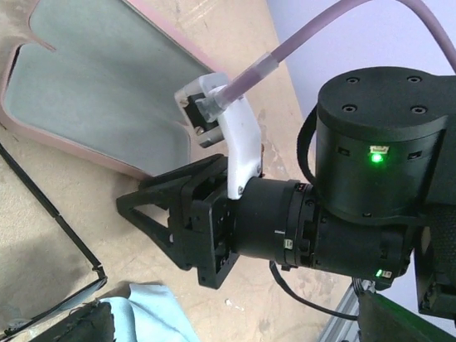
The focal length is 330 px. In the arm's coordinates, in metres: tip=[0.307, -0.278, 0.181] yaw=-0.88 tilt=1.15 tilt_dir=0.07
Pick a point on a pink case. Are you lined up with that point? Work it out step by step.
Pink case: pixel (155, 159)
Spot straight below the gripper: (44, 322)
Offset right in the picture ≈ 0.089 m
Offset up in the picture ≈ 0.148 m
Picture right, in the arm's axes = (cos(yaw), sin(yaw)) = (cos(-0.88), sin(-0.88)) = (0.637, -0.771)
Picture up, in the arm's axes = (-sin(yaw), cos(yaw)) = (0.771, 0.637)
Move = offset right × picture right + offset up × picture up = 0.089 × (0.637, -0.771) + 0.148 × (0.771, 0.637) = (0.171, 0.026) m
New position = tip + move = (0.307, -0.278) + (0.171, 0.026) = (0.478, -0.252) m
Length of the move = √(0.171² + 0.026²) = 0.173 m
Lined up (within 0.02 m)? 0.173 ≥ 0.02, so no
